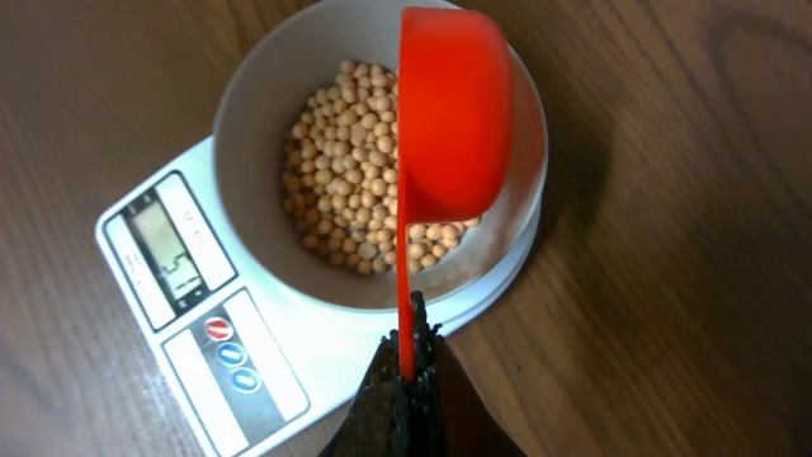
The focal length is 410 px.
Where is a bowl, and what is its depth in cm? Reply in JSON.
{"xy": [343, 29], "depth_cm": 16.4}
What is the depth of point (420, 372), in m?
0.078
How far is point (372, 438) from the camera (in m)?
0.060
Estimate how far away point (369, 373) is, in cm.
8.1
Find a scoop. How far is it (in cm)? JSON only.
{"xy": [454, 88], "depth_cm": 9.7}
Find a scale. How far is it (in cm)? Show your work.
Position in the image: (263, 353)
Opposite edges: (162, 167), (321, 415)
Size in the image = sqrt((321 - 162)^2 + (415 - 167)^2) = 295 px
Physical size: about 15.1 cm
Depth = focal length * physical size / size in the image = 410 * 15.1 / 295 = 21.0 cm
